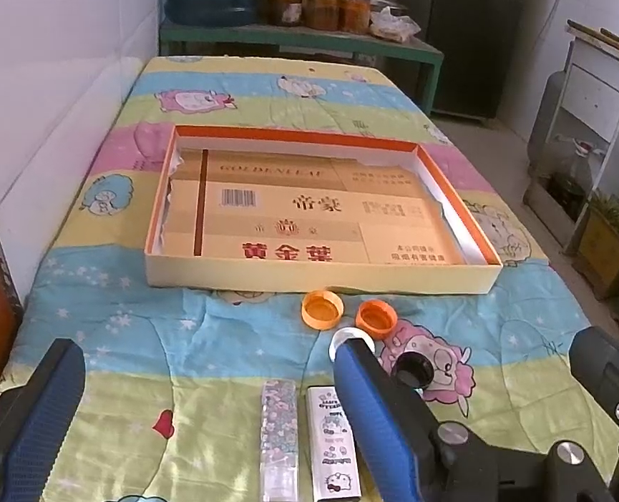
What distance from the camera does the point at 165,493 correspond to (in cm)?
20.3

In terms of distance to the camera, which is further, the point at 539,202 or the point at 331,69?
the point at 539,202

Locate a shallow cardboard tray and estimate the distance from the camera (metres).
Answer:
(324, 280), 0.337 metres

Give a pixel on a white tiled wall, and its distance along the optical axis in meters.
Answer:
[45, 15], 0.278 meters

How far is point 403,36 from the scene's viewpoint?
1163 millimetres

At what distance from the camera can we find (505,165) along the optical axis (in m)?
1.969

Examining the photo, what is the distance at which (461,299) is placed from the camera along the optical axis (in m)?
0.370

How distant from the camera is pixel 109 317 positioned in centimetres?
28.7

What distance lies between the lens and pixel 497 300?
37.7 centimetres

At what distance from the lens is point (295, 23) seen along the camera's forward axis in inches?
44.29

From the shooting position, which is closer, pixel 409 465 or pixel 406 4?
pixel 409 465

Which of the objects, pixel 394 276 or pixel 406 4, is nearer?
pixel 394 276

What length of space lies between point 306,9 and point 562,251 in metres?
1.201

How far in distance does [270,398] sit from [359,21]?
1.192 meters

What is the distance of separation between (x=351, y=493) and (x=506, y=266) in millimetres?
295

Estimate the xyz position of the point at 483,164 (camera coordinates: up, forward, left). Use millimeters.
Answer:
(388, 1935, -835)

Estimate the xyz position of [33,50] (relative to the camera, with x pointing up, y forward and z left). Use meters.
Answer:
(0.160, 0.270, 0.210)

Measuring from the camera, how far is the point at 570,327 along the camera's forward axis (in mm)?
366

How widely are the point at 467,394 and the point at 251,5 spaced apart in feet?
3.680
